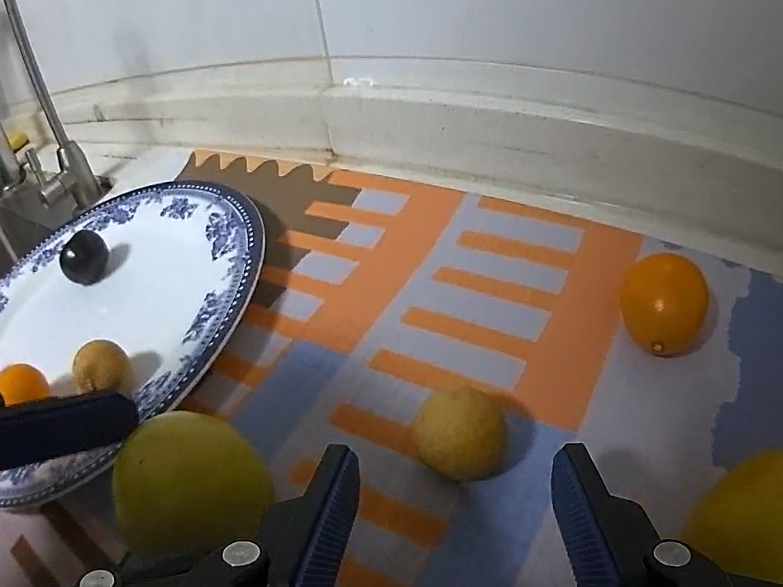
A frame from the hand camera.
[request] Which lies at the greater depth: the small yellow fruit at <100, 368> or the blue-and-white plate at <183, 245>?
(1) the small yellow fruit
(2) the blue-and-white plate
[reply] 2
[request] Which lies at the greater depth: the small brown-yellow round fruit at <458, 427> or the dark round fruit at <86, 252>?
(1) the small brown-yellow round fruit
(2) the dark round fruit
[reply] 2
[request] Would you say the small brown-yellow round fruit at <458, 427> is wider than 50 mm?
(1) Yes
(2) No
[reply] 2
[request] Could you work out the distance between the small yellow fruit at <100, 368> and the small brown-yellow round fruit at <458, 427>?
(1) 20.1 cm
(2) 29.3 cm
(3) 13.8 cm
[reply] 3
